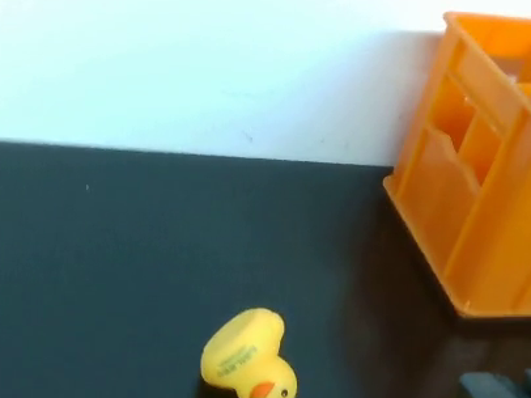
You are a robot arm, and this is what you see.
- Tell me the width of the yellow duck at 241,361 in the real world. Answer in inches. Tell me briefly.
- Edge to edge, the yellow duck at 241,361 spans 1.9 in.
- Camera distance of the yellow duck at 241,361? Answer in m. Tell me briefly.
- The yellow duck at 241,361 lies at roughly 0.379 m from the camera.
